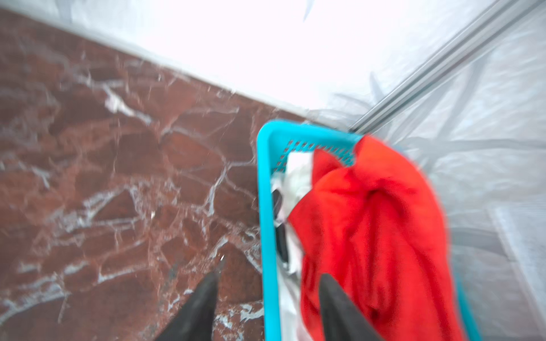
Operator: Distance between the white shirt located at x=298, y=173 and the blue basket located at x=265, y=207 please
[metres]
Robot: Approx. 0.083 m
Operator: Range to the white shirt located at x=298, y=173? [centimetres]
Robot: Approx. 25.2 cm
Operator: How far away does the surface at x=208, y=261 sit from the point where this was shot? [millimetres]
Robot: Approx. 246 mm
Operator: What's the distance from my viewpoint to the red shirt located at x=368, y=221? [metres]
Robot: Approx. 0.177 m
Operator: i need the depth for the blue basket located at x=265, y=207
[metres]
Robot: Approx. 0.188 m
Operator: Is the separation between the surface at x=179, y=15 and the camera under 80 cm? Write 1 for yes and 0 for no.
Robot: 1
